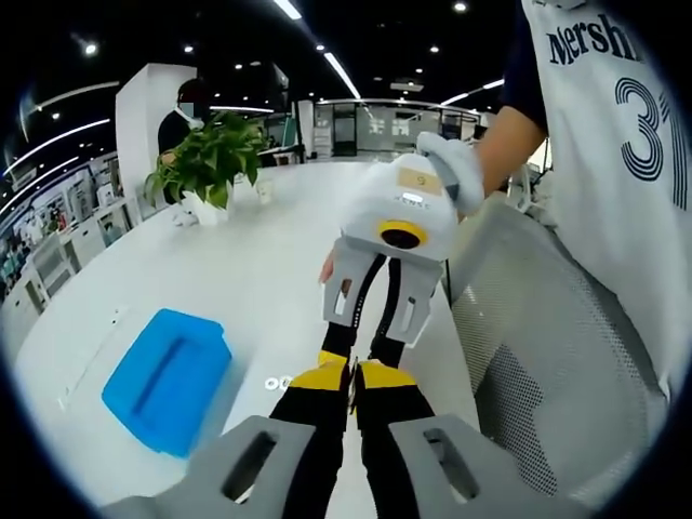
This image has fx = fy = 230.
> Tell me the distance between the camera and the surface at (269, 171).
About 59 inches
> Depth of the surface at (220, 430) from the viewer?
About 6 inches
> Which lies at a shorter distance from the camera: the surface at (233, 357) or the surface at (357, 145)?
The surface at (233, 357)
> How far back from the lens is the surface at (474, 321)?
About 11 inches
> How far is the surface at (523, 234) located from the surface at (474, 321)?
About 6 inches
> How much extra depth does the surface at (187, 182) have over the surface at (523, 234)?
About 9 inches
